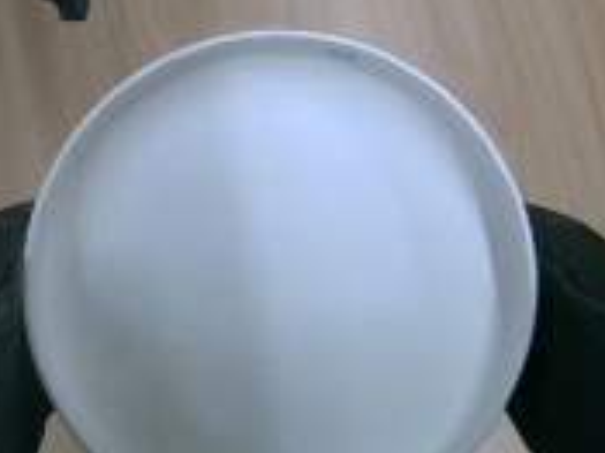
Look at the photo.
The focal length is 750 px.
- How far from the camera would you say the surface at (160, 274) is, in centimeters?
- 8.3 centimeters
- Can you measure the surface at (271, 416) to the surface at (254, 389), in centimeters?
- 0.3 centimeters
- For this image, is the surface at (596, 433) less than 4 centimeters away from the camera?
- no
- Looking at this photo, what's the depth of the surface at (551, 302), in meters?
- 0.086 meters
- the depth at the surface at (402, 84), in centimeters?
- 8.4 centimeters
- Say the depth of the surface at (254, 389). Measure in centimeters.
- 8.3 centimeters
